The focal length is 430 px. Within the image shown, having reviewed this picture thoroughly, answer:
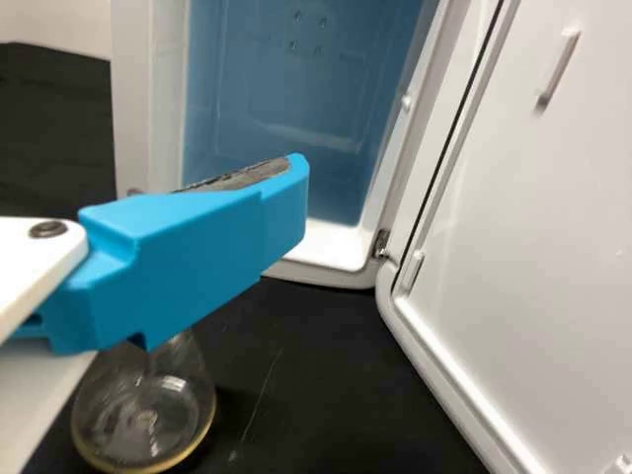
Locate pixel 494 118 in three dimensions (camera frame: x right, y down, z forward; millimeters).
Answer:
(120, -79, 284)

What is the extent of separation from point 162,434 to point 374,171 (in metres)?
0.309

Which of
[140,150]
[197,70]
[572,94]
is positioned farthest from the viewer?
[197,70]

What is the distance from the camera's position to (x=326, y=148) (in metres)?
0.571

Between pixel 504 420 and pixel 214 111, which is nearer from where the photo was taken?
pixel 504 420

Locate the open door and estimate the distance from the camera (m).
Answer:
[533, 248], 0.261 m

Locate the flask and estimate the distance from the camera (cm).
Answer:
(143, 420), 27.1 cm

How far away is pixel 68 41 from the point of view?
99.4 cm

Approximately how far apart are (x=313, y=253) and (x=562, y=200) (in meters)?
0.236

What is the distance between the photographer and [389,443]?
0.976ft

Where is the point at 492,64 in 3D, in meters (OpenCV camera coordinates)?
(0.118, -0.113, 0.284)

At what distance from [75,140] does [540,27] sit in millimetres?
595

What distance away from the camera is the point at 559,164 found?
0.244 meters

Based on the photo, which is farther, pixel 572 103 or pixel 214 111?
pixel 214 111

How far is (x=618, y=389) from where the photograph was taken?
0.714 feet

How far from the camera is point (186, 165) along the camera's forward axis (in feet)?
1.542

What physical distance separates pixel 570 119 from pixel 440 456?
22.8 centimetres

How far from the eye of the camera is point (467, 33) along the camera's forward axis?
0.300 meters

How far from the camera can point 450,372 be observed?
31.9 centimetres
